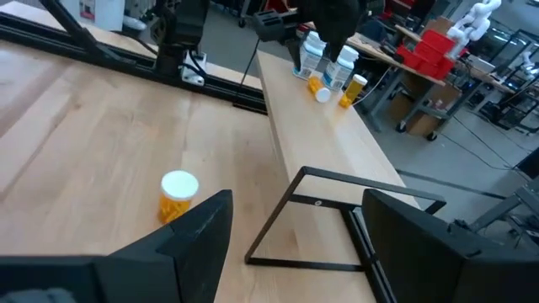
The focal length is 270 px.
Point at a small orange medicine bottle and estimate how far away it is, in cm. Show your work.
Location: (178, 181)
Opposite edges: (161, 195), (191, 198)
Span in the image = √((191 - 161)² + (198 - 195)²) = 30 px
Real span ≈ 3.6 cm
Distance from the camera = focal length · real span / span in the image = 270 · 3.6 / 30 = 32.4 cm
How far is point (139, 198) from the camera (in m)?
0.38
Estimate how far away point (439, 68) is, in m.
2.77
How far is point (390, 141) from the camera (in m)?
3.13
